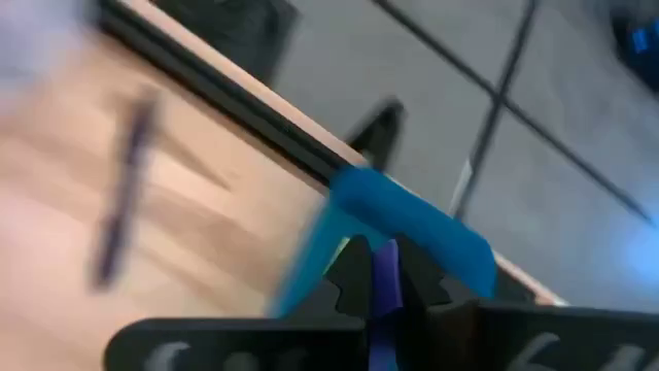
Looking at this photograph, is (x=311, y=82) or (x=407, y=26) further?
(x=407, y=26)

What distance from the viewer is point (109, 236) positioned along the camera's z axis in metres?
0.196

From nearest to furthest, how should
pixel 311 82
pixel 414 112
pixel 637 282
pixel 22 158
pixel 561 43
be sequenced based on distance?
pixel 22 158
pixel 311 82
pixel 414 112
pixel 637 282
pixel 561 43

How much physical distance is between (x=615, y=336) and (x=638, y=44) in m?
3.132

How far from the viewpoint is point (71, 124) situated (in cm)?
20.6

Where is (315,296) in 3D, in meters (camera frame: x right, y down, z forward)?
(-0.004, 0.020, 0.063)

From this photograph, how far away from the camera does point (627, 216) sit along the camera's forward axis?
1.838 metres

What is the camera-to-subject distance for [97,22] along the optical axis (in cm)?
21.3

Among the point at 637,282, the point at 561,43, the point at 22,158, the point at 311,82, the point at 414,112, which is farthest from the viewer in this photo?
the point at 561,43

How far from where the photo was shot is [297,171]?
0.255 meters

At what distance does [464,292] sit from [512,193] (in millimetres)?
1688

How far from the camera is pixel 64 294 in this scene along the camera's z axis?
0.596 feet

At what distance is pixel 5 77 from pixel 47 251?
97 mm

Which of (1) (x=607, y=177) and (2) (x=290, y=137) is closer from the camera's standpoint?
(2) (x=290, y=137)

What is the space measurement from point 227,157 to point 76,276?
0.366 ft

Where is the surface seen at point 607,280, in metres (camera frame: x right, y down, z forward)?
(1.341, 0.454, 1.632)

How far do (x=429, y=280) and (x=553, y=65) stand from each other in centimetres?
243.5

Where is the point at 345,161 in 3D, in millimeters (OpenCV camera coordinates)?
(8, -21, 257)

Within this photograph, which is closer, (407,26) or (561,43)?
(407,26)

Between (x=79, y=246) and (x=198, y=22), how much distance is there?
0.593ft

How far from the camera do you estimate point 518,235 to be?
149.3 centimetres

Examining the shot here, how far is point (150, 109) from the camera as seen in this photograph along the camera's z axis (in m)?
0.225

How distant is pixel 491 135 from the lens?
5.267 feet
